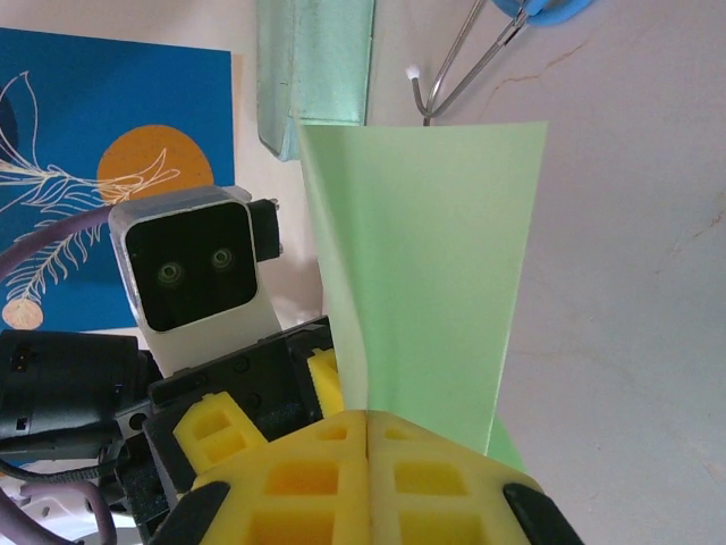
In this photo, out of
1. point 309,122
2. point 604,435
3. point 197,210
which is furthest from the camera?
point 309,122

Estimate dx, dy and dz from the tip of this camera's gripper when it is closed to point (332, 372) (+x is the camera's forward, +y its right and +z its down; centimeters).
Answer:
(5.8, -1.1, 0.0)

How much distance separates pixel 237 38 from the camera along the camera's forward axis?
25.26 inches

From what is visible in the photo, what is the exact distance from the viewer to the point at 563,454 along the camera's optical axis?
0.24m

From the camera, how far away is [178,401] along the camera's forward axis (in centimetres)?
14.8

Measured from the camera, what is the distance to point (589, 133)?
0.22 meters

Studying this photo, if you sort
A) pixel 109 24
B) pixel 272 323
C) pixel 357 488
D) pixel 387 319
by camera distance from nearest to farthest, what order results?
pixel 357 488
pixel 387 319
pixel 272 323
pixel 109 24

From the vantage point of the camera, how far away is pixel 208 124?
0.66 meters

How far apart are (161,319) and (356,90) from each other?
0.39m

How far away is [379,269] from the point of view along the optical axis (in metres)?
0.12

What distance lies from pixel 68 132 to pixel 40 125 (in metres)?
0.03

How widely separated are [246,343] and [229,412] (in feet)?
0.15

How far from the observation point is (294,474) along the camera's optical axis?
72 mm

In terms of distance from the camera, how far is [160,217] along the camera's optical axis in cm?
14.3

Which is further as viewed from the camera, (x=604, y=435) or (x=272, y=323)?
(x=604, y=435)

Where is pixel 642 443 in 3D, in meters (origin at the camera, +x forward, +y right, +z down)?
(0.198, 0.126, 0.077)

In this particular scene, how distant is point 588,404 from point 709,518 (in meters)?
0.06

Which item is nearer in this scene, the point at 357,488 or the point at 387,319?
the point at 357,488

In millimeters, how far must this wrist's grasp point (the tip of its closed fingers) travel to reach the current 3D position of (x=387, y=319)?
38

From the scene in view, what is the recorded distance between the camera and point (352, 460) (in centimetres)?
7.0

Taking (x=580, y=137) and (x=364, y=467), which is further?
(x=580, y=137)

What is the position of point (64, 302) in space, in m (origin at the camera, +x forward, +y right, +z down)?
(0.639, -0.430, 0.043)

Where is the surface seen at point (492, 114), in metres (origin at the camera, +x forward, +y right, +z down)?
(0.286, 0.085, -0.102)

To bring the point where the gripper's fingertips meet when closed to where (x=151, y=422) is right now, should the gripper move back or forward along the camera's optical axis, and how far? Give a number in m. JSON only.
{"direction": "forward", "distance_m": 0.040}

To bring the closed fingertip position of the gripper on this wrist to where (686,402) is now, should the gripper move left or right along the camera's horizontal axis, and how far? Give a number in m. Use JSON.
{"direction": "right", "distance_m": 0.131}

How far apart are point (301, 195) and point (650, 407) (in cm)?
61.0

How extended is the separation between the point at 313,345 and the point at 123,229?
0.08 m
